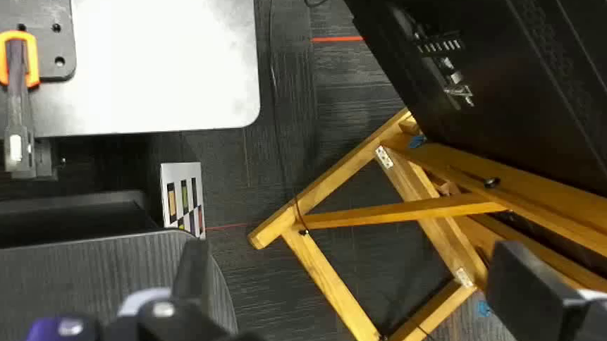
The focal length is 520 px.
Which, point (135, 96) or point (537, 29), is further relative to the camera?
point (537, 29)

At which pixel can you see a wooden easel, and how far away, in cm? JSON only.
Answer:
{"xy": [331, 283], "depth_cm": 149.2}

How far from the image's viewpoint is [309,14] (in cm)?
153.8

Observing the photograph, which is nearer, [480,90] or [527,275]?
[527,275]

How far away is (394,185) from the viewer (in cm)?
159.7

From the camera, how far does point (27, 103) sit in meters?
0.38

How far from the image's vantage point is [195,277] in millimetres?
127

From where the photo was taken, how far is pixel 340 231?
1568 millimetres

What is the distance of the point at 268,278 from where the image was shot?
1.49 meters

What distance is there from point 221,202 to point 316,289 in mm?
396

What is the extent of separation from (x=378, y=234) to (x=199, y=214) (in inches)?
27.03

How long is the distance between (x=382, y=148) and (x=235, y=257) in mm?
531

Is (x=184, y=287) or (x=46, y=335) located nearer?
(x=46, y=335)

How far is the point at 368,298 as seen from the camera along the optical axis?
5.265ft

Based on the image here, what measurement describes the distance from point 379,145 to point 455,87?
24.10 inches

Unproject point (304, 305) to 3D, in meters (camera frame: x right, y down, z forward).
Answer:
(0.003, 0.404, 1.532)

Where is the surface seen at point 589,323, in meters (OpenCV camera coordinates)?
(0.060, 0.032, 0.114)

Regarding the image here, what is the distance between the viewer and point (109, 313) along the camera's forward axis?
432 millimetres
